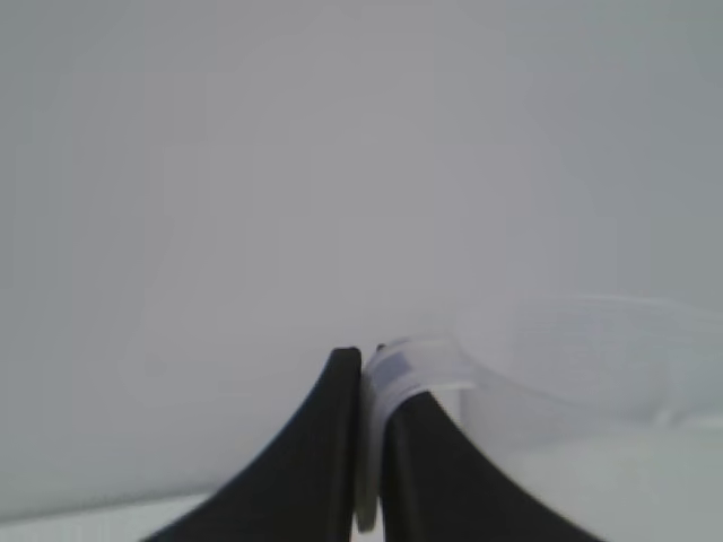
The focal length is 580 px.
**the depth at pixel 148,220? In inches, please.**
About 15.6 inches

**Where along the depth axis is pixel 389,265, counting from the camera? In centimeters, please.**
About 42.6 centimeters

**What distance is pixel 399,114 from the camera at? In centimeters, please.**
About 39.7 centimeters

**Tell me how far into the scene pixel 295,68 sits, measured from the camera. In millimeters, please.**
About 381 millimeters

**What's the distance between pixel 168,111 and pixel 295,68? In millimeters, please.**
About 86 millimeters

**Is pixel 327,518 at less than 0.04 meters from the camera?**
Nope

